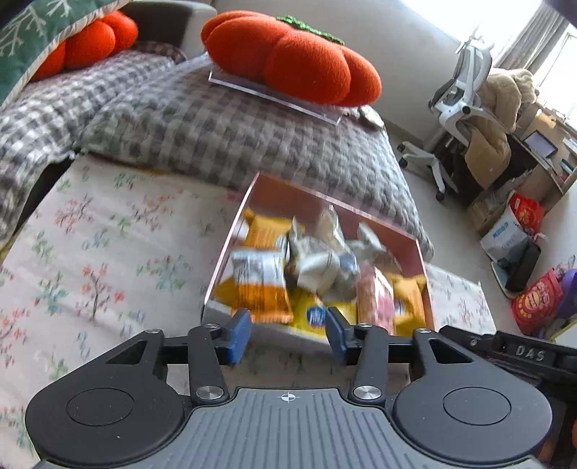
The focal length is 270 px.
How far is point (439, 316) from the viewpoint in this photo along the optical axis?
36.1 centimetres

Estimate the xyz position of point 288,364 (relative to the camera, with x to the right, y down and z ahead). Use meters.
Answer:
(-0.001, 0.110, 0.240)

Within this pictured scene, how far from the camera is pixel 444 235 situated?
4.236 feet

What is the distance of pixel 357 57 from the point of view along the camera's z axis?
0.384 metres

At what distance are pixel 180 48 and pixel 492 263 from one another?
72.40 inches

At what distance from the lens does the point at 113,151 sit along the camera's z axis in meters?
0.281

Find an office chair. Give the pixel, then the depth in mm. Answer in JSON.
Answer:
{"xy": [465, 94], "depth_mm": 1110}

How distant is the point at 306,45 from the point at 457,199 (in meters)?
1.843

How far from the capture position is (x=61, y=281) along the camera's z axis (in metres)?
0.188

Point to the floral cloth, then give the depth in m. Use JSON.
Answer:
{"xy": [108, 260], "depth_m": 0.225}

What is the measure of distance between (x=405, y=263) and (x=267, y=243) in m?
0.224

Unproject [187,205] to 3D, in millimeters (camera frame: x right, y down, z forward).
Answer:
(-122, -53, 305)

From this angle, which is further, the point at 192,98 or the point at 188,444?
the point at 192,98

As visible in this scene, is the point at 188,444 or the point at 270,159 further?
the point at 270,159

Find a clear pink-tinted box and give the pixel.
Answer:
[416, 253]

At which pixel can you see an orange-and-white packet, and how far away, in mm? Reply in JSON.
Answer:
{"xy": [260, 285], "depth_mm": 220}

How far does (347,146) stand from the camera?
0.410 meters

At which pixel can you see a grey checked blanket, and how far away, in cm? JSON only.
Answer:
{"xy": [234, 130], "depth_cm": 32.5}

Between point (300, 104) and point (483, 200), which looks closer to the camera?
point (300, 104)

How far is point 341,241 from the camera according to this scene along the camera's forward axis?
0.301 metres

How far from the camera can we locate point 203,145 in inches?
12.41

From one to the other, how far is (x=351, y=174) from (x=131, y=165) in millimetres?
307

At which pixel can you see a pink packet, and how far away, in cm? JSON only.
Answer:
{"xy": [375, 299], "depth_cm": 26.2}
